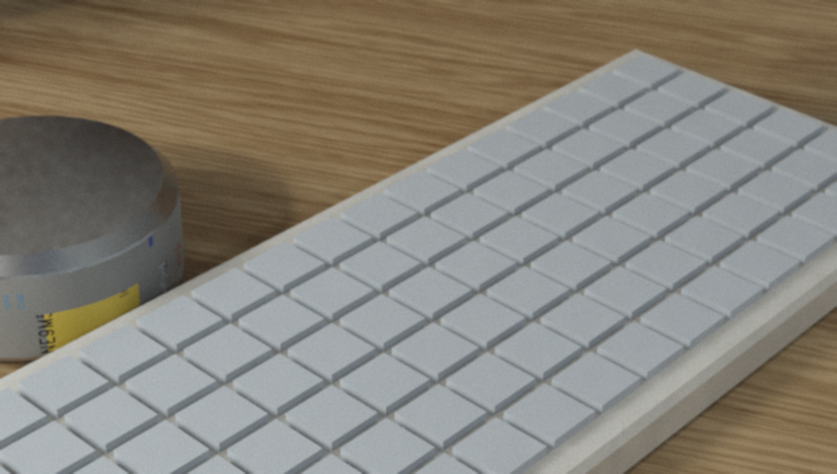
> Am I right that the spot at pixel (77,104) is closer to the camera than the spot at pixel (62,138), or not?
Nope.
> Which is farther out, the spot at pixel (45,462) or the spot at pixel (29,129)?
spot at pixel (29,129)
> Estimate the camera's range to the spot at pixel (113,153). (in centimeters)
47.7
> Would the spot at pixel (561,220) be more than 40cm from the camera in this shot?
Yep.
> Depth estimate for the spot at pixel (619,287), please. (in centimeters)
45.6
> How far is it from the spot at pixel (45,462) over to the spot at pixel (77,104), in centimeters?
21.4
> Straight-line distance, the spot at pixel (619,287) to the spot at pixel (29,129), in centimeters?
17.8
